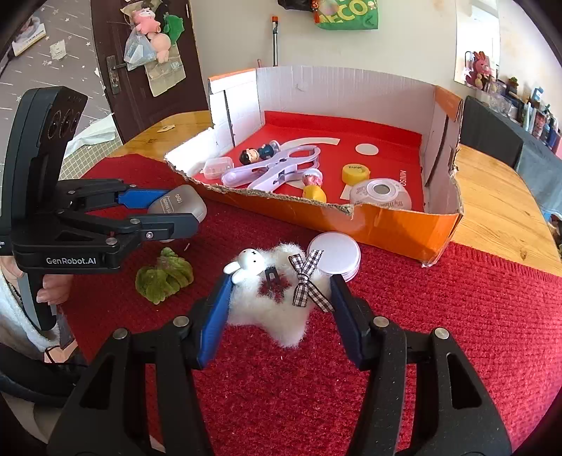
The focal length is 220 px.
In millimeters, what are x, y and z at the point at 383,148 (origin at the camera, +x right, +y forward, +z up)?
(144, 264, 104)

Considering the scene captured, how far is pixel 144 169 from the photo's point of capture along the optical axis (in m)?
0.307

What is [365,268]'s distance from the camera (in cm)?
14.7

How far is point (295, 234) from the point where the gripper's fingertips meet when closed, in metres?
0.057

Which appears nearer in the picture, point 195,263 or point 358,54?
point 195,263

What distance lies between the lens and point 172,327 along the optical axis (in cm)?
6.8

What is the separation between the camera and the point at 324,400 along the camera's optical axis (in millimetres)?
89

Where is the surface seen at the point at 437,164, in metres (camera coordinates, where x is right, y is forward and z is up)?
(0.169, 0.181, 0.064)

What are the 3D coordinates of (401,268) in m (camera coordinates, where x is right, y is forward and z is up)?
(0.092, 0.142, -0.033)

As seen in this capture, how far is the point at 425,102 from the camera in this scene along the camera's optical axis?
0.670ft

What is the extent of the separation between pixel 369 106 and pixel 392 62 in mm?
1024

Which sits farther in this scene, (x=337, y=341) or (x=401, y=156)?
(x=401, y=156)

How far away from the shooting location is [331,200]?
19.9cm

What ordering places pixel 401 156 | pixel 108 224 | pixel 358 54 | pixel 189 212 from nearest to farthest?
pixel 108 224 → pixel 189 212 → pixel 401 156 → pixel 358 54

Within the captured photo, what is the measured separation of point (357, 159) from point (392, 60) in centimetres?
110.1

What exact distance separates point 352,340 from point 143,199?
189mm

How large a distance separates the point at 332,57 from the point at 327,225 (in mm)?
1266

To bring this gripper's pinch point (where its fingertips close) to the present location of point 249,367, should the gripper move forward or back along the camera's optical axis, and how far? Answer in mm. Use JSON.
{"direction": "back", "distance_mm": 22}

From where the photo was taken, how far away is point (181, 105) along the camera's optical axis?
1321mm

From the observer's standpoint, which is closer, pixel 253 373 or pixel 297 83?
pixel 253 373

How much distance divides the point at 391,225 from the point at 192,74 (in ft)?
5.843

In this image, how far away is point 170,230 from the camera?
13.7cm

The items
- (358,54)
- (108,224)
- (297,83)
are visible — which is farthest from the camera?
(358,54)

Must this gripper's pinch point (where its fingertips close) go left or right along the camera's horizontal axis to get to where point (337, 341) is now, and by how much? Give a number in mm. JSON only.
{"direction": "right", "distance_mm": 34}

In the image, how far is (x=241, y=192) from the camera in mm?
150

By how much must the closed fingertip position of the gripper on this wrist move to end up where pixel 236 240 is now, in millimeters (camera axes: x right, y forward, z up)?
(-36, 50, 23)

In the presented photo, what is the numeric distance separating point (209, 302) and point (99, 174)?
0.469 metres
